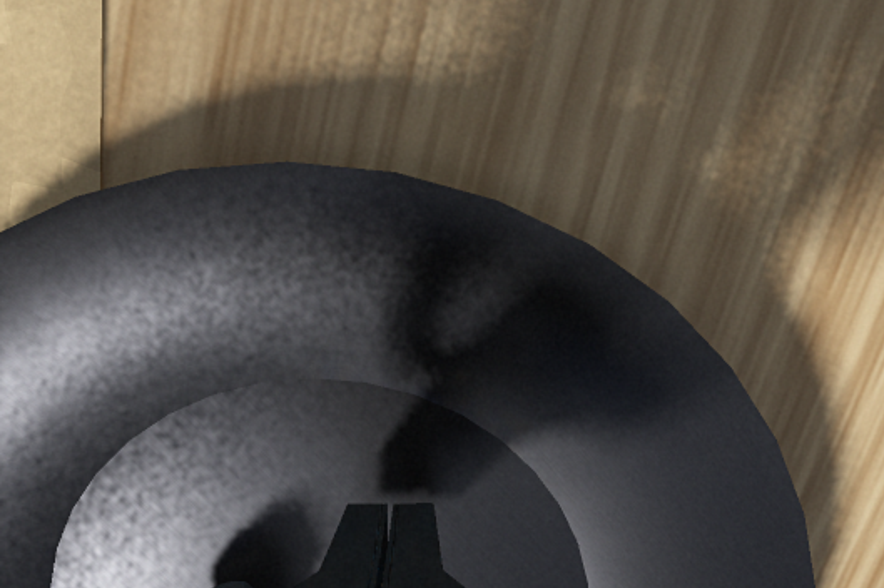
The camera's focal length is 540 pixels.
Q: What side-to-side motion aligns the claw with point (475, 19)?
A: Right 18 millimeters.
Q: What left-right and up-down translation of the end effector aligns it with the plate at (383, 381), leaving depth alone?
A: Left 1 millimeter and up 30 millimeters.
Q: Find the distance between the plate and the camera.
A: About 113 millimeters.
